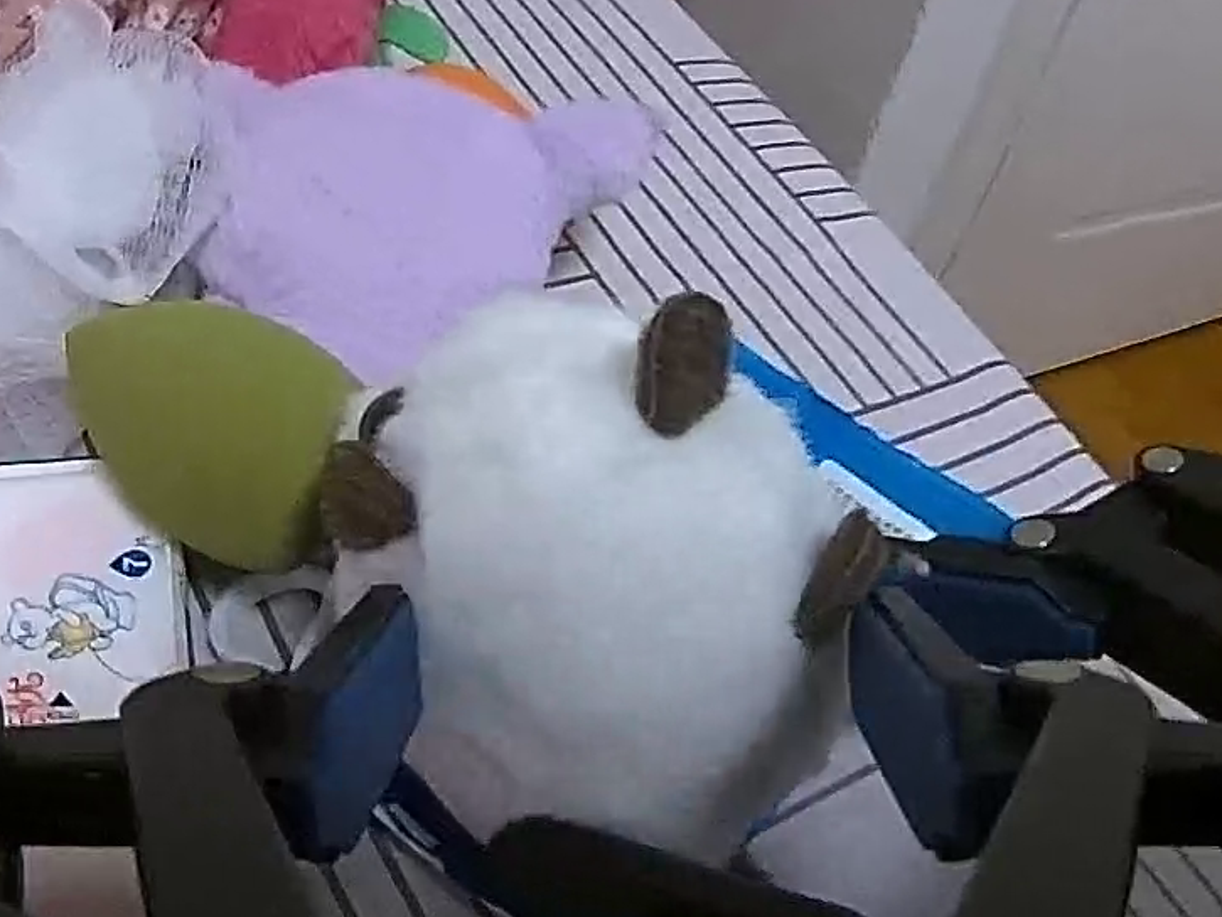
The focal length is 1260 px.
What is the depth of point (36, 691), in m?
0.176
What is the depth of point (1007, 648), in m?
0.177
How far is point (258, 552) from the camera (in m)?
0.194
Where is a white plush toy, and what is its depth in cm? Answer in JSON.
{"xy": [626, 562], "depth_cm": 15.1}
